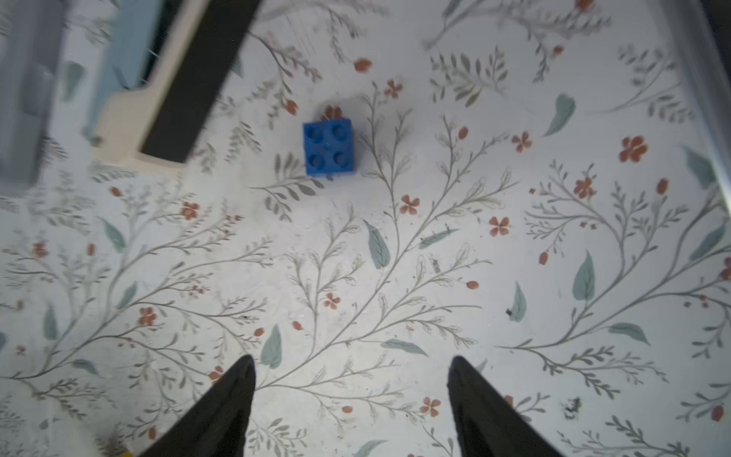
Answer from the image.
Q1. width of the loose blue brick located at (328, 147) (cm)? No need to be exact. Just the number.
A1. 3

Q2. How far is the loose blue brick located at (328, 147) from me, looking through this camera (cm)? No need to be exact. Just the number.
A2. 17

